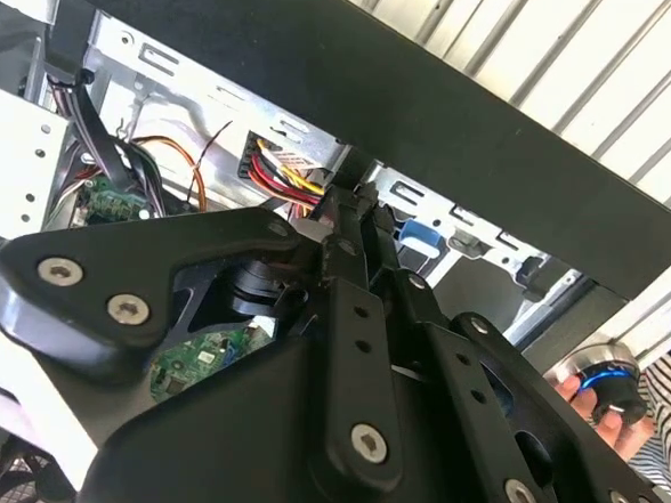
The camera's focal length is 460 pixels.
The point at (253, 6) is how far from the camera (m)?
0.124 m
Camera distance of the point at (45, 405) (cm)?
6.3 cm
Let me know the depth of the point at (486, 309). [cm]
24.1 cm
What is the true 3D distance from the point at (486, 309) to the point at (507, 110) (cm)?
12.7 cm
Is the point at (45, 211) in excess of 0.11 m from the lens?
Yep
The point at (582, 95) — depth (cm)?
31.4 cm
